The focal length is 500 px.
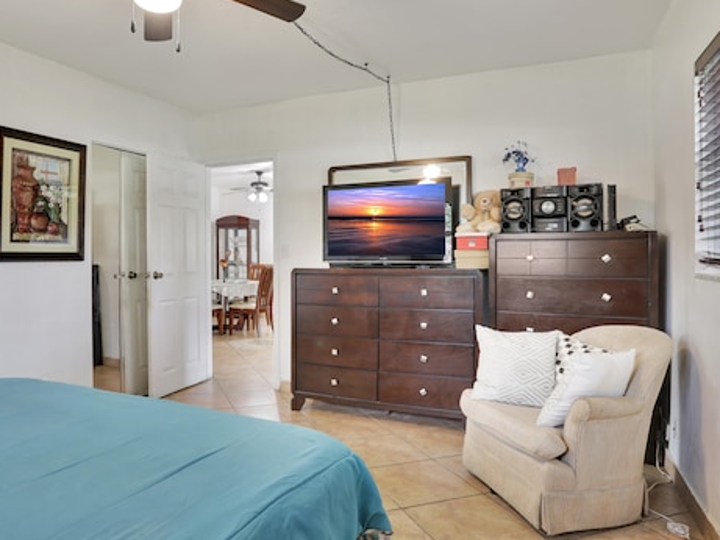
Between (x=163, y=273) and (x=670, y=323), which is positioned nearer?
(x=670, y=323)

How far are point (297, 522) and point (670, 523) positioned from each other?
2.01 metres

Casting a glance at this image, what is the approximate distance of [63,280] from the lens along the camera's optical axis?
3339 millimetres

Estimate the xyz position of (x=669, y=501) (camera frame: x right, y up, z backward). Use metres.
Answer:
(1.44, -1.09, -2.53)

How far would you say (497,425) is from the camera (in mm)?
2405

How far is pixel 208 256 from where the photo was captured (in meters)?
4.73

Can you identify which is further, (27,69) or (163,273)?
(163,273)

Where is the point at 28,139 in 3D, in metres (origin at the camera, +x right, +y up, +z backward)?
(-2.16, 0.85, -3.06)

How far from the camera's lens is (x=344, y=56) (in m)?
3.34

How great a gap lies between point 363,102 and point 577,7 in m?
1.71

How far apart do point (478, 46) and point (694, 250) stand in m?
1.74

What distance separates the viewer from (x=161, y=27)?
2.05 meters

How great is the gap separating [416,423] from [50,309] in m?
2.63

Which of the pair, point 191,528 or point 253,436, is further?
point 253,436

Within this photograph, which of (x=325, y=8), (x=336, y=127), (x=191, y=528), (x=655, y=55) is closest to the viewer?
(x=191, y=528)

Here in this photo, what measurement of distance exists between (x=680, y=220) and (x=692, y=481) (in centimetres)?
124

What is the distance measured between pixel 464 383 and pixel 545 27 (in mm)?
2205

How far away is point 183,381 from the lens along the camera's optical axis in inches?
171

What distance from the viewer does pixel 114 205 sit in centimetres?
471

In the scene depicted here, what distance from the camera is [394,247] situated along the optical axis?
374 centimetres

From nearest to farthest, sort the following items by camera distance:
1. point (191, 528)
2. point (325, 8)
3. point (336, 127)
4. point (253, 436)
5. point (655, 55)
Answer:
point (191, 528)
point (253, 436)
point (325, 8)
point (655, 55)
point (336, 127)

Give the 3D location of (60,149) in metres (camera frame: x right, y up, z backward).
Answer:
(-2.08, 0.84, -3.27)

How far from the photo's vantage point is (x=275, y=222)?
14.1 feet
